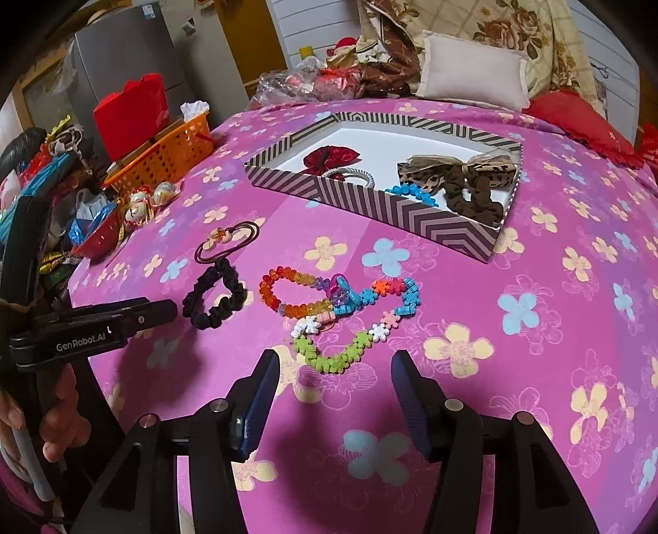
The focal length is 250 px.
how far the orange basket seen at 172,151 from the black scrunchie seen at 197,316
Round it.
51 centimeters
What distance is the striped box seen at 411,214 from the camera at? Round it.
19 centimeters
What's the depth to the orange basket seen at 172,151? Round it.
45 centimeters
